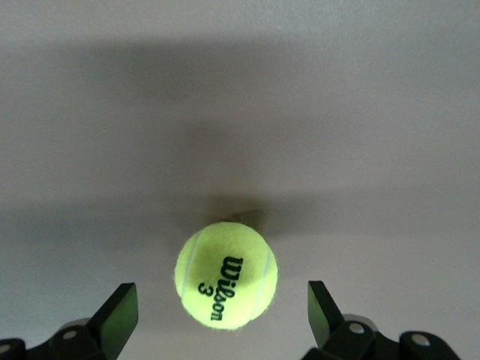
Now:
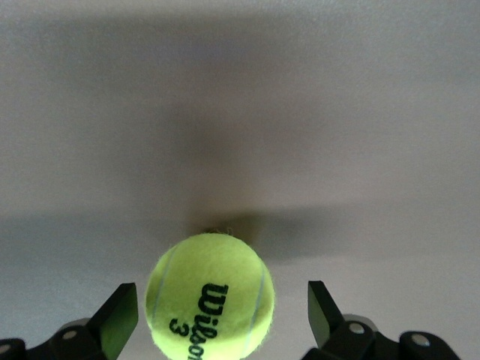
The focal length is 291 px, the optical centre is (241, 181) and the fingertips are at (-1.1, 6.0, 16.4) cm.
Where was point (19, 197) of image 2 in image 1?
[62, 191]
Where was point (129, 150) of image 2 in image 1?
[156, 152]
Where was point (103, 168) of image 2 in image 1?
[134, 166]
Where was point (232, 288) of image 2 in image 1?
[246, 260]
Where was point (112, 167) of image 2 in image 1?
[141, 166]
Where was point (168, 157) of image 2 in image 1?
[189, 158]
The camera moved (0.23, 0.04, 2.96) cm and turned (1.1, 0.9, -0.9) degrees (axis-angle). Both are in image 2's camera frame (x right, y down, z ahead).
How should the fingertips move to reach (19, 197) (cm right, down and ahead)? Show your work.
Same point in image 1: (62, 191)
Lens distortion: small
Corrected for the turn = (62, 191) rotated by (-1.1, -0.9, 0.9) degrees = (55, 194)
Parallax in x = 55 - 19 = 36 px
Pixels from centre = 55 - 241 = -186 px
Depth = (focal length * move right - pixels from centre * move ahead) / parallax = (291 * 0.23 - (-186) * 2.96) / 36 = (66.93 - (-550.56)) / 36 = 617.49 / 36 = 17.2 cm
Right of the camera ~ -13.3 cm
Down from the camera ~ 1.0 cm
Offset = (right, down, depth) - fingertips = (-13.3, 1.0, 17.2) - (-1.1, 6.0, 16.4) = (-12.2, -5.0, 0.8) cm
If I closed now, would that point be between the fingertips? no
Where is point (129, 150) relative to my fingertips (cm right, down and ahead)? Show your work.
Same point in image 1: (156, 152)
Lens distortion: small
Corrected for the turn = (156, 152) rotated by (-1.1, -0.9, 0.9) degrees = (152, 156)
Parallax in x = 152 - 129 = 23 px
Pixels from centre = 152 - 241 = -89 px
Depth = (focal length * move right - pixels from centre * move ahead) / parallax = (291 * 0.23 - (-89) * 2.96) / 23 = (66.93 - (-263.44)) / 23 = 330.37 / 23 = 14.4 cm
Right of the camera = (x - centre x) * depth / focal length = (129 - 241) * 14.4 / 291 = -5.5 cm
Down from the camera = (y - centre y) * depth / focal length = (150 - 181) * 14.4 / 291 = -1.5 cm
Offset = (right, down, depth) - fingertips = (-5.5, -1.5, 14.4) - (-1.1, 6.0, 16.4) = (-4.4, -7.5, -2.0) cm
If I closed now, would that point be between the fingertips? no
